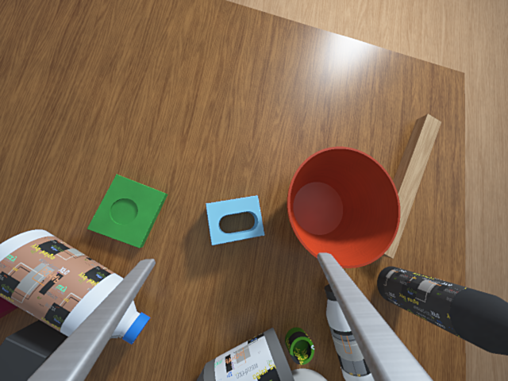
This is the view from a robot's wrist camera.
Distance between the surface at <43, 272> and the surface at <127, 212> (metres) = 0.102
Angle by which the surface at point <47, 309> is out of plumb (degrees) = 78
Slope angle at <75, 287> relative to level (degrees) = 34
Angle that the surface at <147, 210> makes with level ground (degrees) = 0
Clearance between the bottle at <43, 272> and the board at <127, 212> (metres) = 0.026
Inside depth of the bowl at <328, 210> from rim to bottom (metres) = 0.078
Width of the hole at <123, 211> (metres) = 0.038
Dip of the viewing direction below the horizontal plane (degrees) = 79
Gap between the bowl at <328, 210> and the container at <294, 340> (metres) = 0.120
